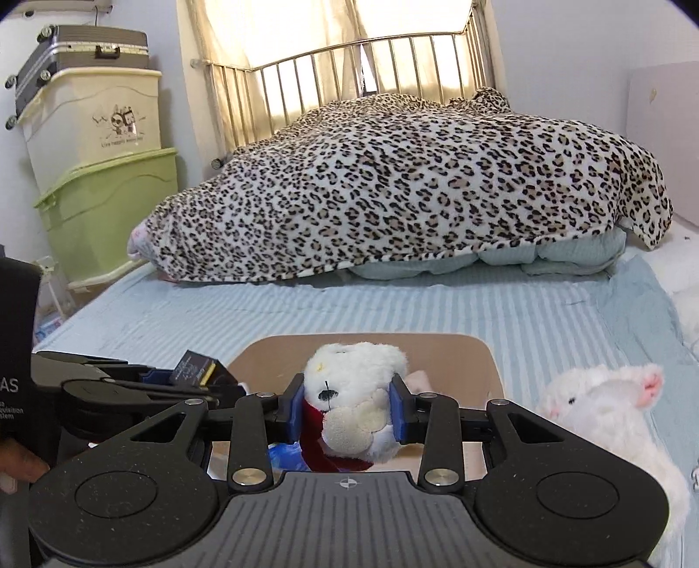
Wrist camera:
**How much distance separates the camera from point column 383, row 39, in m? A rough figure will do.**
1.39

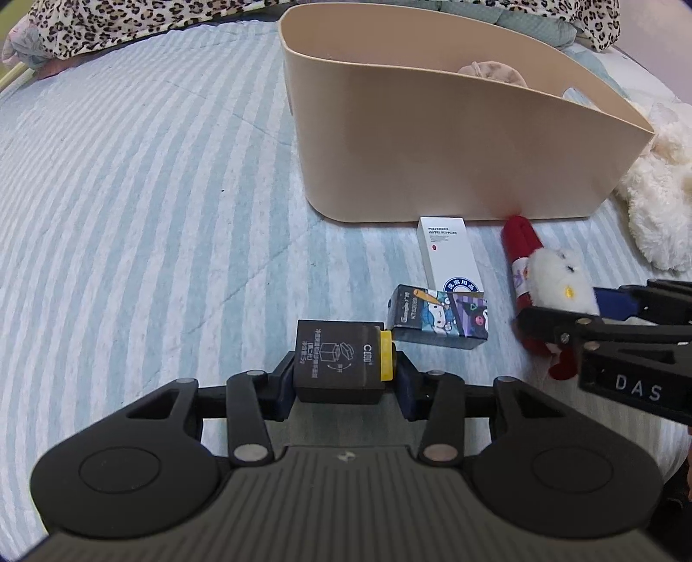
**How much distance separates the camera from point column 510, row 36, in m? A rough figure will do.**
0.24

